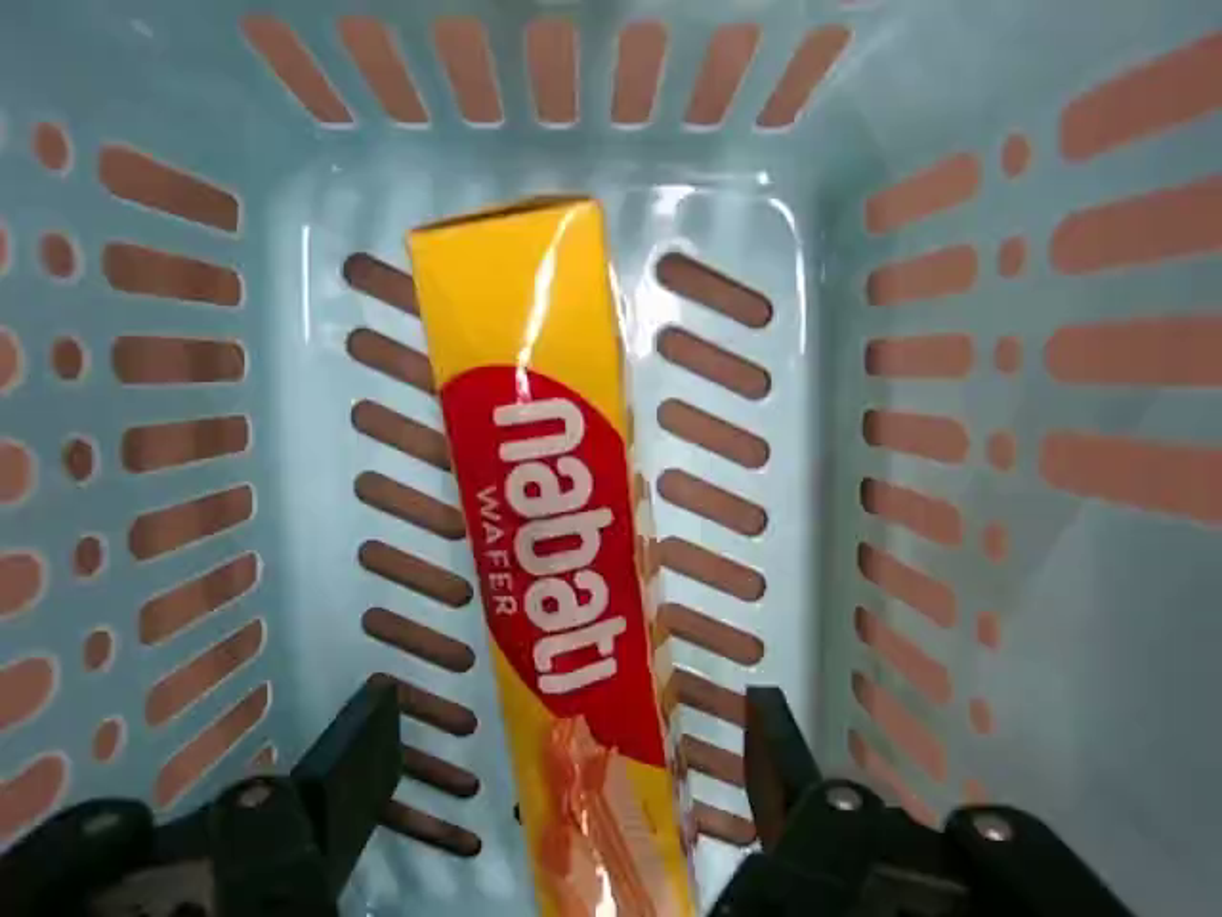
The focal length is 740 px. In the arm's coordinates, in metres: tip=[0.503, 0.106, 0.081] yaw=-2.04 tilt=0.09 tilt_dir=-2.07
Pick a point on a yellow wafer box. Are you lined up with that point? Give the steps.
Yellow wafer box: at (556, 554)
Spot straight below the gripper: (575, 709)
Error right in the picture ≈ -0.003 m
Error up in the picture ≈ 0.038 m
Picture right, in the arm's axes = (cos(yaw), sin(yaw)) = (cos(-2.04), sin(-2.04)) = (-0.452, -0.892)
Picture up, in the arm's axes = (-sin(yaw), cos(yaw)) = (0.892, -0.452)
Move = error right × picture right + error up × picture up = -0.003 × (-0.452, -0.892) + 0.038 × (0.892, -0.452) = (0.035, -0.015) m
New position = tip + move = (0.503, 0.106) + (0.035, -0.015) = (0.538, 0.091) m
Distance to move = √(0.035² + (-0.015)²) = 0.038 m
Lined up (within 0.02 m)? 0.038 ≥ 0.02, so no
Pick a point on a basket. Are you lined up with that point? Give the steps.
Basket: at (764, 213)
Spot straight below the gripper: (575, 709)
Error right in the picture ≈ 0.061 m
Error up in the picture ≈ 0.117 m
Picture right, in the arm's axes = (cos(yaw), sin(yaw)) = (cos(-2.04), sin(-2.04)) = (-0.452, -0.892)
Picture up, in the arm's axes = (-sin(yaw), cos(yaw)) = (0.892, -0.452)
Move = error right × picture right + error up × picture up = 0.061 × (-0.452, -0.892) + 0.117 × (0.892, -0.452) = (0.077, -0.107) m
New position = tip + move = (0.503, 0.106) + (0.077, -0.107) = (0.580, -0.001) m
Distance to move = √(0.077² + (-0.107)²) = 0.132 m
Lined up (within 0.02 m)? 0.132 ≥ 0.02, so no
